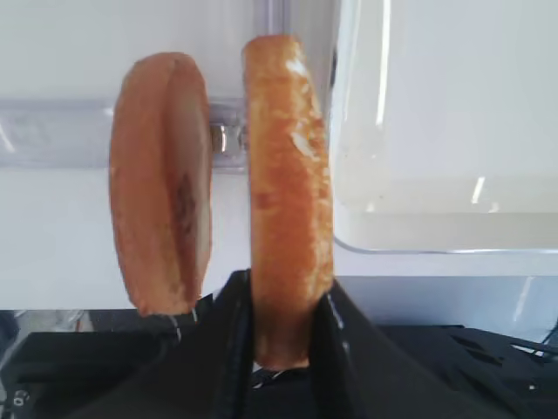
Q1. How far does the camera sit from the spot at pixel (441,265)? Answer in a sentence.
A1. In this image, the depth of the spot at pixel (441,265) is roughly 0.256 m.

Q2. In this image, which is closer: the bun halves at pixel (286,195) or the spot at pixel (155,24)? Answer in a sentence.
A2. Of the bun halves at pixel (286,195) and the spot at pixel (155,24), the one in front from the camera's view is the bun halves at pixel (286,195).

Q3. If you measured from the camera, how much farther would the spot at pixel (498,374) be than the spot at pixel (357,148)? Answer in a sentence.
A3. The spot at pixel (498,374) sits deeper in the scene than the spot at pixel (357,148), by 0.209 m.

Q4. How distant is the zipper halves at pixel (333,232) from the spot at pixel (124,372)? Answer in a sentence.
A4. No zipper halves in view, so I can't say.

